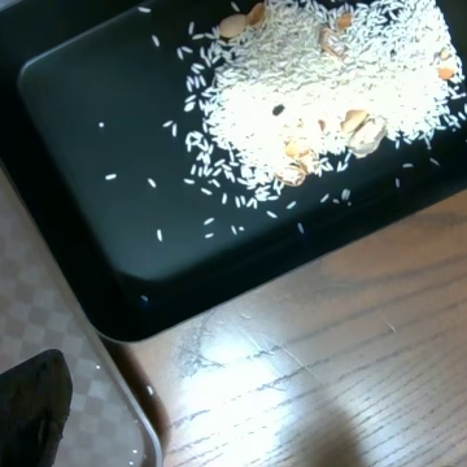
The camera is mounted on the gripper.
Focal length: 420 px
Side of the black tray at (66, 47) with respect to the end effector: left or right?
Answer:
Should be left.
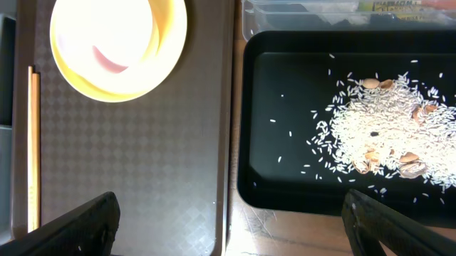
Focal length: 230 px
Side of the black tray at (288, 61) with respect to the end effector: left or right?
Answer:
Should be right.
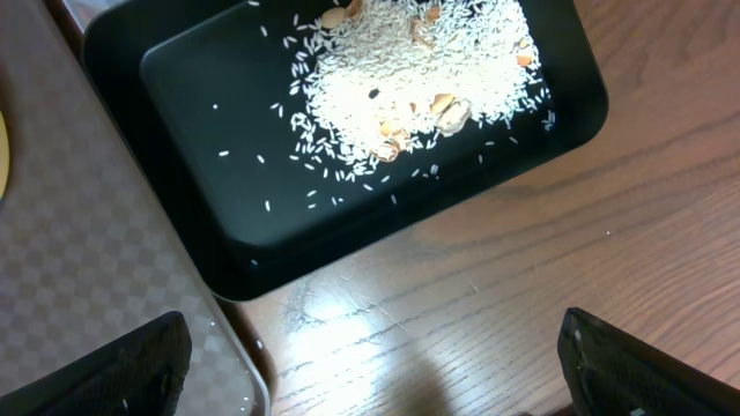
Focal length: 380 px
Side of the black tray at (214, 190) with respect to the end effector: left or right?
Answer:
Should be left.
